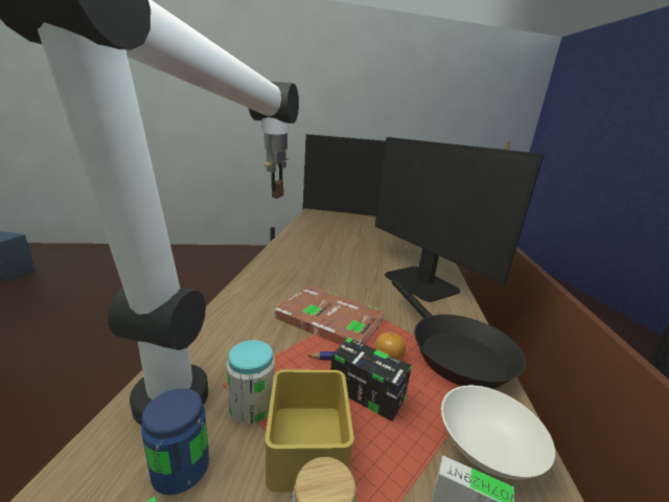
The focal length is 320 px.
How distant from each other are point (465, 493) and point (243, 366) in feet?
1.160

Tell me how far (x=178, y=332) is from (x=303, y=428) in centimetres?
26.4

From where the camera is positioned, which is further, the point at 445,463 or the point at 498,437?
the point at 498,437

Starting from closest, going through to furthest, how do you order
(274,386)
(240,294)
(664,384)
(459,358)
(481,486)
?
1. (481,486)
2. (274,386)
3. (664,384)
4. (459,358)
5. (240,294)

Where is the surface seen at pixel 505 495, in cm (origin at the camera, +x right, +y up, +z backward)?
(21.7, -31.0, -41.0)

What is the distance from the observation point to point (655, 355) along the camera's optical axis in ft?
5.428

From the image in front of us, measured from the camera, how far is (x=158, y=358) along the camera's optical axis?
510 mm

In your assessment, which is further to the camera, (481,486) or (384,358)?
(384,358)

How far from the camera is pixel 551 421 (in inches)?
33.36

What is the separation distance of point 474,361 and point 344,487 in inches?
19.91

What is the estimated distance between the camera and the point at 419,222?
42.62 inches

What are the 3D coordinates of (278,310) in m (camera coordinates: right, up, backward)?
(-0.146, -0.154, -0.843)

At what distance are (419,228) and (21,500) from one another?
104.3cm

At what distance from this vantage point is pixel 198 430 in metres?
0.429

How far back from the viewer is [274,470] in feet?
1.437

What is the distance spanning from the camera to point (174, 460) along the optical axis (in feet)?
1.364

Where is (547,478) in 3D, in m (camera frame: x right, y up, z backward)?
(0.333, -0.356, -0.505)

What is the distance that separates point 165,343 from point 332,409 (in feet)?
1.021

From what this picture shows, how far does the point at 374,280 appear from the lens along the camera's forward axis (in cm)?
111.5

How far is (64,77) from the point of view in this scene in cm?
32.6

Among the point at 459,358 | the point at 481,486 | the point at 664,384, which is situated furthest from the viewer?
the point at 459,358

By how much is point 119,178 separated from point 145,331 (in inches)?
8.89

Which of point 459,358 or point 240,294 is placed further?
point 240,294
